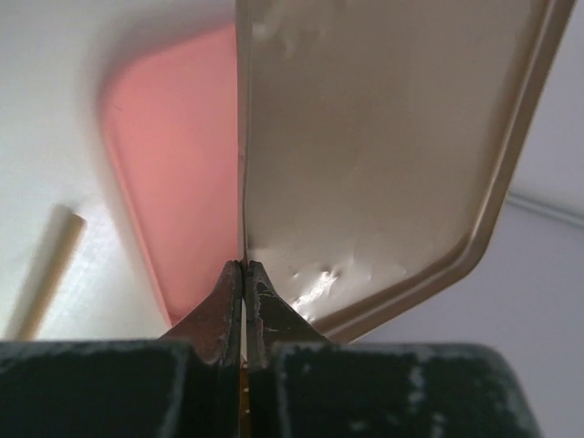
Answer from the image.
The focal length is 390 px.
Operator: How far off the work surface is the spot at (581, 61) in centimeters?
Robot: ~16.0cm.
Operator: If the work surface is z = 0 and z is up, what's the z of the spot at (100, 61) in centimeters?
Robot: ~0.0cm.
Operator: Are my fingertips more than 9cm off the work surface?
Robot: Yes.
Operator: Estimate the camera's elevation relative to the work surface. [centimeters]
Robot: ~18.0cm.
